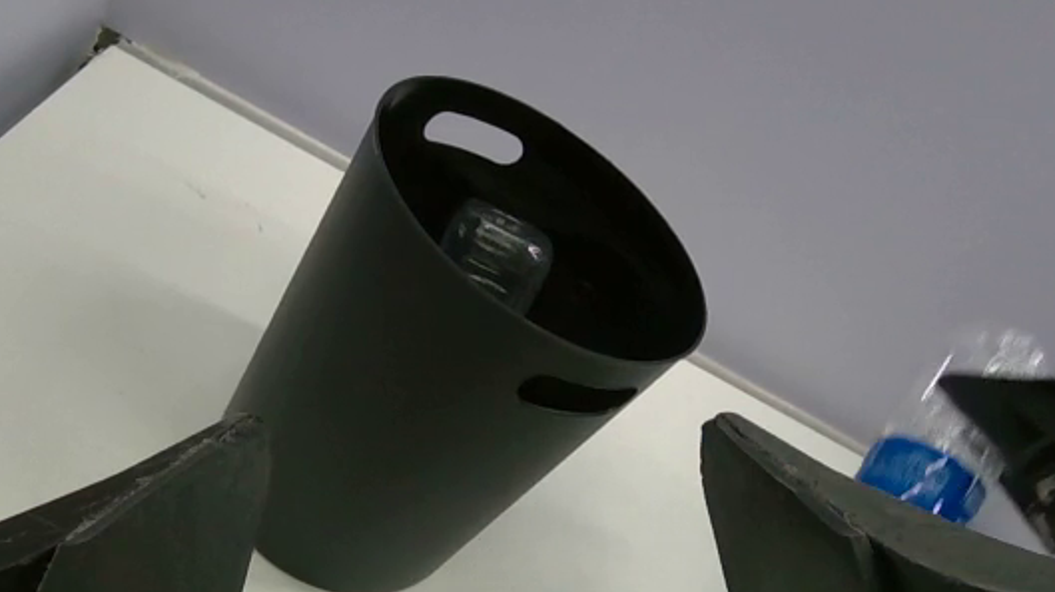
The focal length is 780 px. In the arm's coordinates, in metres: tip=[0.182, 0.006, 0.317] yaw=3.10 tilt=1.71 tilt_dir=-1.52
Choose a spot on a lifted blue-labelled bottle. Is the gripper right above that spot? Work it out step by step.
Lifted blue-labelled bottle: at (936, 457)
Spot straight below the gripper: below the picture
Error right in the picture ≈ 0.302 m
Error up in the picture ≈ 0.166 m
Picture right, in the arm's axes = (cos(yaw), sin(yaw)) = (cos(3.10), sin(3.10)) = (-0.999, 0.042)
Picture up, in the arm's axes = (-sin(yaw), cos(yaw)) = (-0.042, -0.999)
Move = error right · picture right + error up · picture up = 0.302 · (-0.999, 0.042) + 0.166 · (-0.042, -0.999) = (-0.309, -0.153) m
Target = tip + move = (0.182, 0.006) + (-0.309, -0.153) = (-0.127, -0.147) m
Length of the move = √((-0.309)² + (-0.153)²) = 0.345 m
Lined up (within 0.02 m)? 0.345 ≥ 0.02, so no
